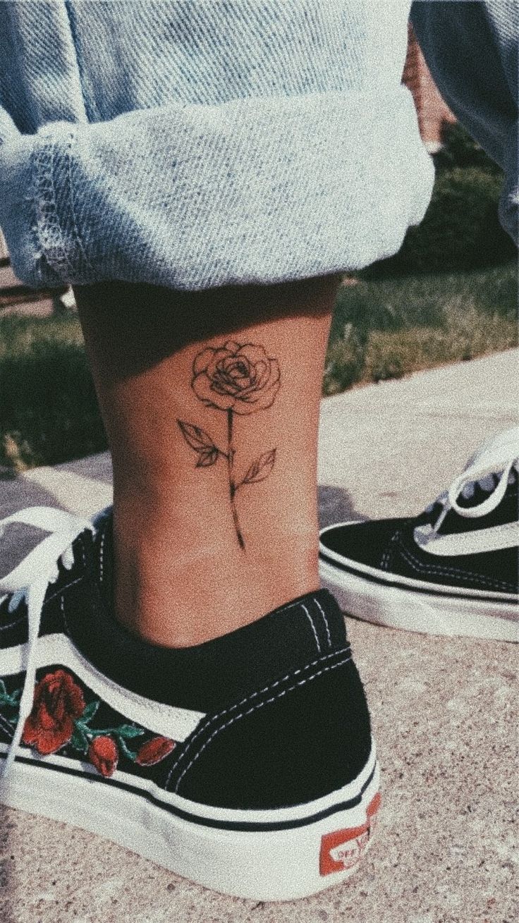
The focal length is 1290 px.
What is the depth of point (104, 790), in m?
0.47
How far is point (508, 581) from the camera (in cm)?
56.7
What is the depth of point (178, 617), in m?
0.47
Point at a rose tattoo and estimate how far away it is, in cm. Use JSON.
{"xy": [232, 395], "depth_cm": 44.6}
